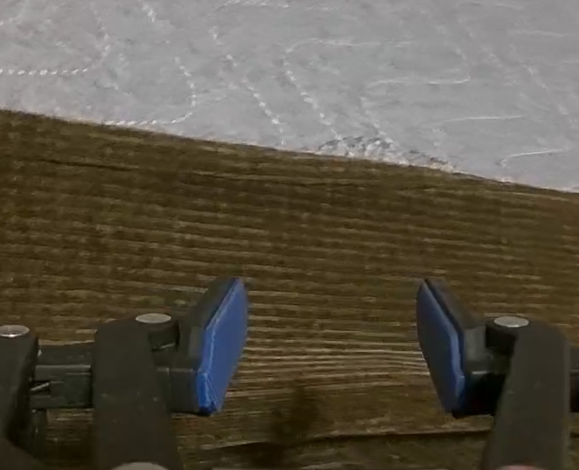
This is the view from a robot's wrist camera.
### Quick one: depth of the surface at (419, 129) in meters?
About 0.40m.

### Is the surface at (490, 198) farther from the camera than the surface at (203, 162)? (Y/N)
Y.

### Work out whether the surface at (120, 87) or the surface at (352, 128) is the more distant one.
The surface at (352, 128).

### From the camera, how far is the surface at (535, 177) in meters?
About 0.43m.

### Can you tell how far the surface at (90, 78) is from the camera in meters?
About 0.32m.

### From the surface at (120, 87), how far is the surface at (352, 128) in meters?
About 0.14m.

### Estimate the real-world distance between the surface at (490, 198) and the surface at (90, 78). (in meters)
About 0.24m.

